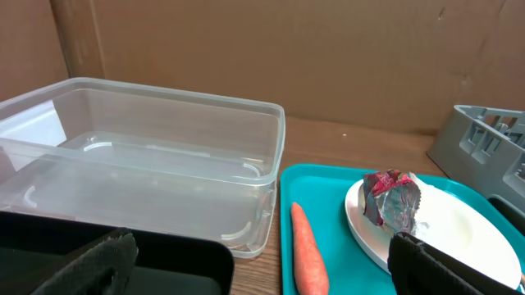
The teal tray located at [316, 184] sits 0.309 m from the gripper's fingertips.
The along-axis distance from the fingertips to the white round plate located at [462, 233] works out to 0.164 m.
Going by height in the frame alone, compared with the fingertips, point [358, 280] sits lower.
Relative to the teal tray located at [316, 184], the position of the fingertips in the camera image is lower.
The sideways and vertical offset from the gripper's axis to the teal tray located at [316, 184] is 0.078 m right and 0.149 m down.
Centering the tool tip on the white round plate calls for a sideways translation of 0.234 m right.
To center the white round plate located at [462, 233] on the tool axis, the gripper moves 0.234 m right and 0.155 m down.
